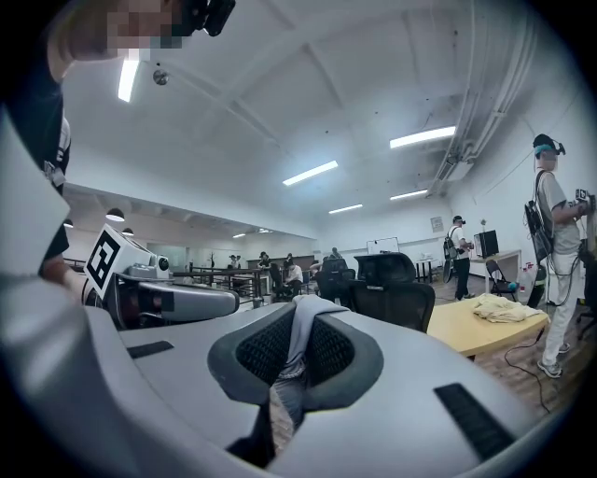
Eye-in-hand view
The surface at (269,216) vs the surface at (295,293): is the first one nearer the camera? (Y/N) N
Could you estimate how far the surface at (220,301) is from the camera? 0.4 ft from the camera.
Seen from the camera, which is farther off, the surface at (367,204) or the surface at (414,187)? The surface at (367,204).
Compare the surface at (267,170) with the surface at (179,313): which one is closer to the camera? The surface at (179,313) is nearer the lens.
